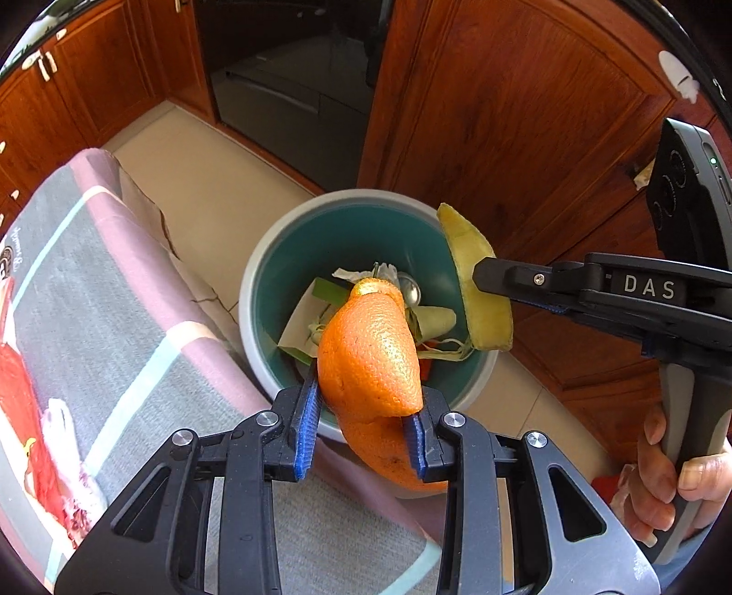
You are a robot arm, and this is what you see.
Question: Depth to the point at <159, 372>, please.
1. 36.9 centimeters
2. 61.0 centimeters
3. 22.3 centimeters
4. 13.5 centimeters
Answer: 4. 13.5 centimeters

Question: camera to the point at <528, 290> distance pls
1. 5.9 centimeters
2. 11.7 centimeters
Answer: 2. 11.7 centimeters

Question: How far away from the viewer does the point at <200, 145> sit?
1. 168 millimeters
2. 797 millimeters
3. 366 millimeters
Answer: 2. 797 millimeters

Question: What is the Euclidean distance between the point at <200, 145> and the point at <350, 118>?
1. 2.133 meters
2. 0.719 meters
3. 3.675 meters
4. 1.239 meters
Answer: 2. 0.719 meters

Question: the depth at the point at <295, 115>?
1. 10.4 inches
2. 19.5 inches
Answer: 2. 19.5 inches

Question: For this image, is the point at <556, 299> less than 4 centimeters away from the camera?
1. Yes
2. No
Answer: 2. No

